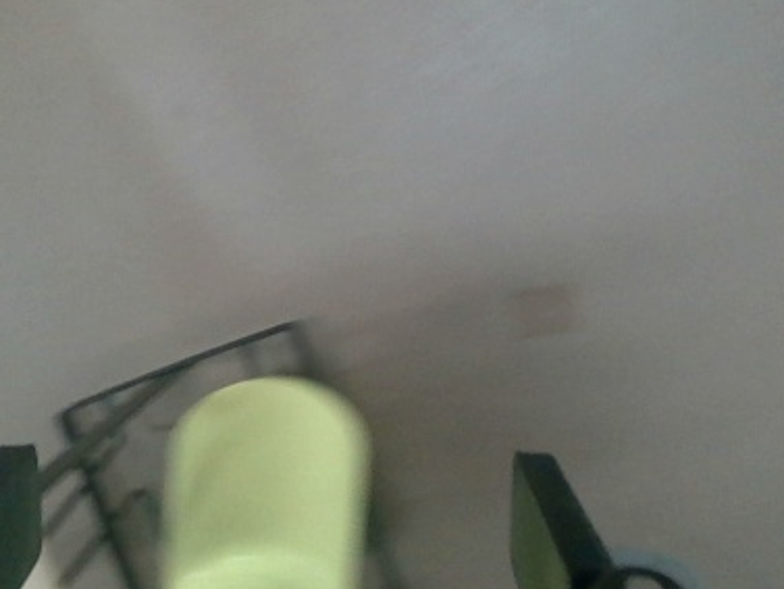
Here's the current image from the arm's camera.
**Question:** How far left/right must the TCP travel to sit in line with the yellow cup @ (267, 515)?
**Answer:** Left by 1.1 centimetres

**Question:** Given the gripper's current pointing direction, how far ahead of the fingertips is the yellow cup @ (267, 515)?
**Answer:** 9.1 centimetres

